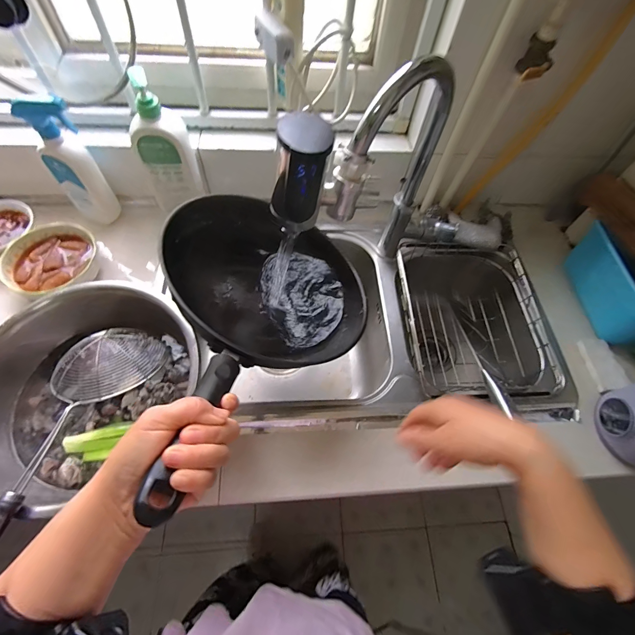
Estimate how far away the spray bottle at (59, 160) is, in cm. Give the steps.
Edge pixels: (29, 96), (110, 224)
Actual size ≈ 27.3 cm
Size in the image = √((110 - 29)² + (224 - 96)²) = 151 px
Focal length ≈ 330 px
Distance = focal length · actual size / size in the image = 330 · 27.3 / 151 = 59.7 cm
